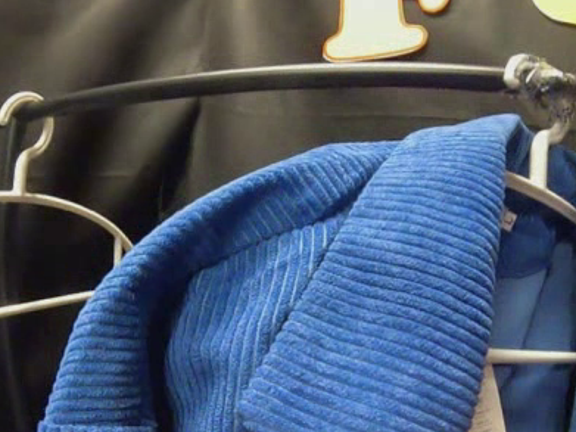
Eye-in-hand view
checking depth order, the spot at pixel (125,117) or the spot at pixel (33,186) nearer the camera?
the spot at pixel (33,186)
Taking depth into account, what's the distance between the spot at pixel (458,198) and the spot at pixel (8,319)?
34.9 centimetres
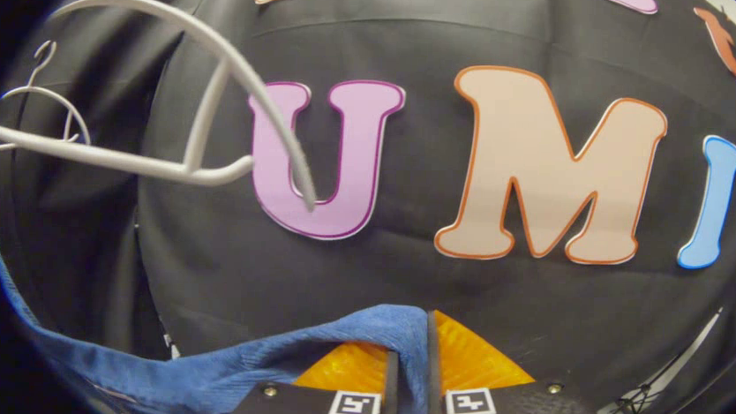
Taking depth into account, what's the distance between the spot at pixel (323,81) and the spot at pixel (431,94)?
17.1 centimetres
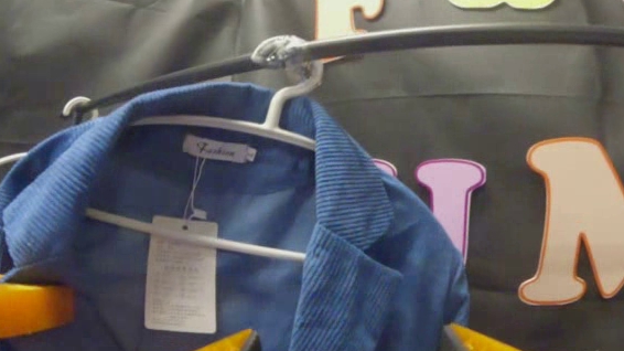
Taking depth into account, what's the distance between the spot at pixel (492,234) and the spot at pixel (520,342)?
21.5 centimetres
